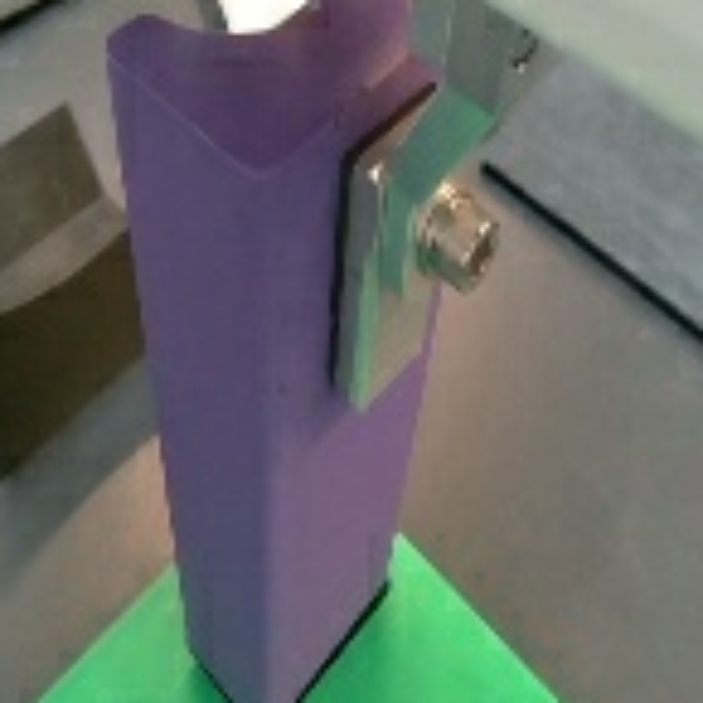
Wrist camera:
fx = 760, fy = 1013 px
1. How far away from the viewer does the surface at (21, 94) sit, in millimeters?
Depth: 456 mm.
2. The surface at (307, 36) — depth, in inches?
5.1 in, roughly.
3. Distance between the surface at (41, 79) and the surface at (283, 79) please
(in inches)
Close to 15.6 in.
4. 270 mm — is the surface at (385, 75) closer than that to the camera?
Yes
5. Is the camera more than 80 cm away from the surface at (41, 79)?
No
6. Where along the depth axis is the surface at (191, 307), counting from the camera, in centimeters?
Its depth is about 14.2 cm.
